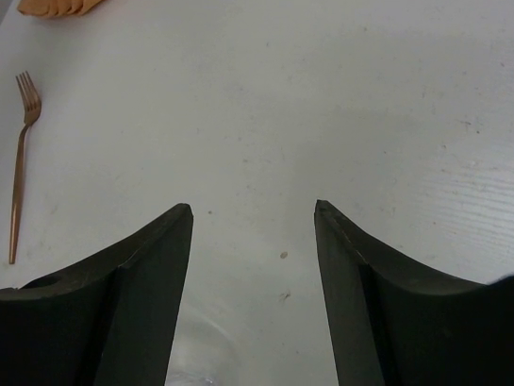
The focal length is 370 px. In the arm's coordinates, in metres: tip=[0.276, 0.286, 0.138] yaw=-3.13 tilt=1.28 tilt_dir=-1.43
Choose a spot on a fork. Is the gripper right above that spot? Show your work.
Fork: at (21, 169)
Spot straight below the gripper: (328, 247)
Error right in the picture ~ -0.333 m
Error up in the picture ~ 0.108 m
Picture right, in the arm's axes = (cos(yaw), sin(yaw)) = (cos(-3.13), sin(-3.13)) = (-1.000, -0.012)
Picture up, in the arm's axes = (-sin(yaw), cos(yaw)) = (0.012, -1.000)
Move = error right * picture right + error up * picture up = -0.333 * (-1.000, -0.012) + 0.108 * (0.012, -1.000) = (0.334, -0.104) m
Target = tip + move = (0.276, 0.286) + (0.334, -0.104) = (0.610, 0.182) m
Distance to move = sqrt(0.334**2 + (-0.104)**2) = 0.350 m
Lined up (within 0.02 m)? 0.350 >= 0.02, so no
